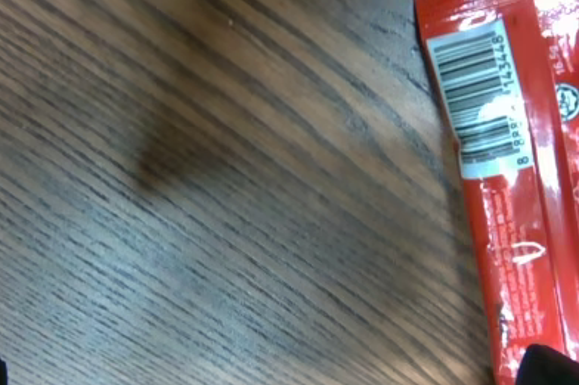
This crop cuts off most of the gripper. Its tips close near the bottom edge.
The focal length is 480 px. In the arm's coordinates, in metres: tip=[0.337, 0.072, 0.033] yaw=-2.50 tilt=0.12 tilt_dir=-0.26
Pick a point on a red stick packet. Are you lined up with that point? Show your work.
Red stick packet: pixel (505, 21)
Spot straight below the gripper: (261, 273)
Offset right in the image ~ 0.052 m
Offset up in the image ~ 0.067 m
Image right, in the arm's axes = (cos(yaw), sin(yaw)) = (cos(-2.50), sin(-2.50)) = (-0.801, -0.598)
Image up, in the arm's axes = (-sin(yaw), cos(yaw)) = (0.598, -0.801)
Move = offset right * image right + offset up * image up = 0.052 * (-0.801, -0.598) + 0.067 * (0.598, -0.801) = (-0.002, -0.085) m
Goal = tip + move = (0.337, 0.072) + (-0.002, -0.085) = (0.335, -0.013) m
Length of the move = sqrt((-0.002)**2 + (-0.085)**2) = 0.085 m
Lined up (within 0.02 m)? 0.085 >= 0.02, so no
